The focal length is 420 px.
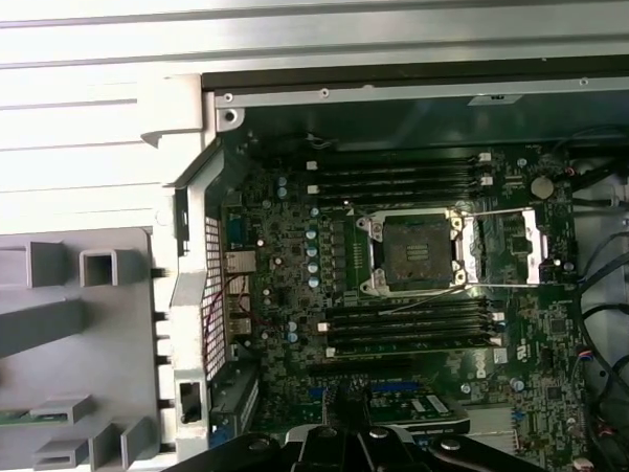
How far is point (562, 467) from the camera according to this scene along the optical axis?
0.35m

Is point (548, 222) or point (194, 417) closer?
point (194, 417)

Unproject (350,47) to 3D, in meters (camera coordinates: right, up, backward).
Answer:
(0.033, 0.176, -0.388)

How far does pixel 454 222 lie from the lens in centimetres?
35.8

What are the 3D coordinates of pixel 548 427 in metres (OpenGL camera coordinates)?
(0.206, -0.168, -0.355)

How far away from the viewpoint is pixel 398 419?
0.29 m

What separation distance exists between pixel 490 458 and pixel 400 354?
10.74 inches

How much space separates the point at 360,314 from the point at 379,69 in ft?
0.69

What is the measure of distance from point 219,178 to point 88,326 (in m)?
0.23

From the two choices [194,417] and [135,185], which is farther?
[135,185]

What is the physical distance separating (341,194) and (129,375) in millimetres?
250

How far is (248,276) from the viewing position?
1.102ft

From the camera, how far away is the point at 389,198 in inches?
14.25

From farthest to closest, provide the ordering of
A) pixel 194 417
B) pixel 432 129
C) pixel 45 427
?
pixel 45 427 → pixel 432 129 → pixel 194 417

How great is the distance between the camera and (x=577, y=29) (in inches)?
15.33

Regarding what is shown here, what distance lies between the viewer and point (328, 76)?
21.5 centimetres

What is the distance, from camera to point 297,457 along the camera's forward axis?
100 mm

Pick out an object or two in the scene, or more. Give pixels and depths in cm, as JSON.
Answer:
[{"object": "green memory stick", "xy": [7, 416], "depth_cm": 35.8}, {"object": "socket", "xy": [416, 252], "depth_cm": 36.0}]
